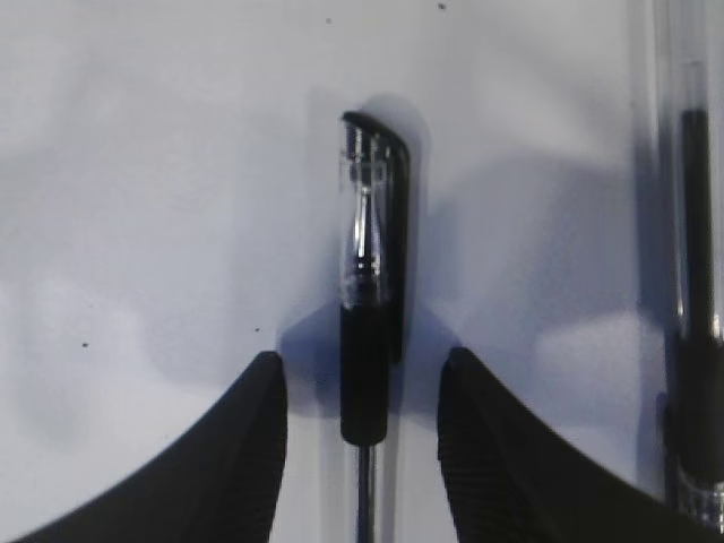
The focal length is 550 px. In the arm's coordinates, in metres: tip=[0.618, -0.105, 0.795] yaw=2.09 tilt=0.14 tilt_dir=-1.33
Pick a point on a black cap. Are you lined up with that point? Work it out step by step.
Black cap: at (367, 283)
Spot straight below the gripper: (358, 366)
Error right in the image ≈ 0.003 m
Error up in the image ≈ 0.024 m
Image right, in the arm's axes = (cos(yaw), sin(yaw)) = (cos(2.09), sin(2.09)) = (-0.496, 0.868)
Image up, in the arm's axes = (-sin(yaw), cos(yaw)) = (-0.868, -0.496)
Move = error right × image right + error up × image up = 0.003 × (-0.496, 0.868) + 0.024 × (-0.868, -0.496) = (-0.022, -0.009) m
Target = tip + move = (0.618, -0.105) + (-0.022, -0.009) = (0.596, -0.114) m
Distance to move = √((-0.022)² + (-0.009)²) = 0.024 m
Lined up (within 0.02 m)? 0.024 ≥ 0.02, so no
